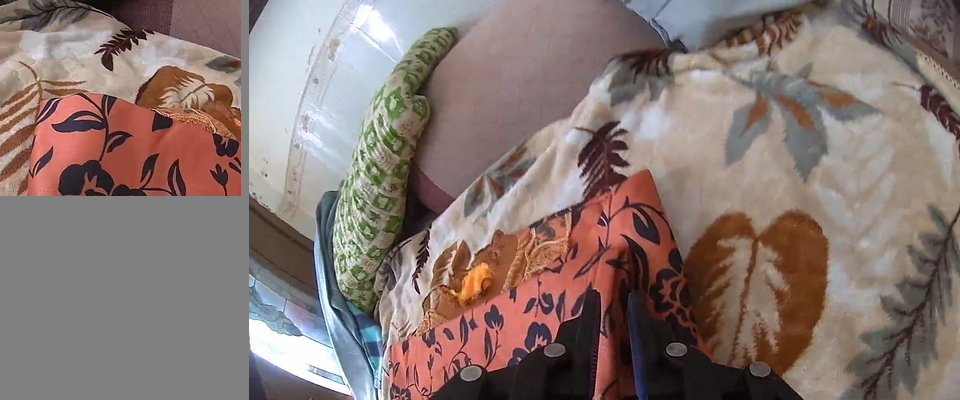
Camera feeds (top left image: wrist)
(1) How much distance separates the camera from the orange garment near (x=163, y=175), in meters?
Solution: 0.167 meters.
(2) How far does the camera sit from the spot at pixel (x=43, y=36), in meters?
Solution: 0.298 meters.
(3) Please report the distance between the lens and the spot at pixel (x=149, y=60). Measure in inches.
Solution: 13.1 inches.
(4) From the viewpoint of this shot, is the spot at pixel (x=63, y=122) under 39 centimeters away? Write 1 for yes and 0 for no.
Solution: 1
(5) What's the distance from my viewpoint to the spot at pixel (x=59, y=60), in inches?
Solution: 11.0 inches.
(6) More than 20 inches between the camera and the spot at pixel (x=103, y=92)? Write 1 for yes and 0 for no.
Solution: 0
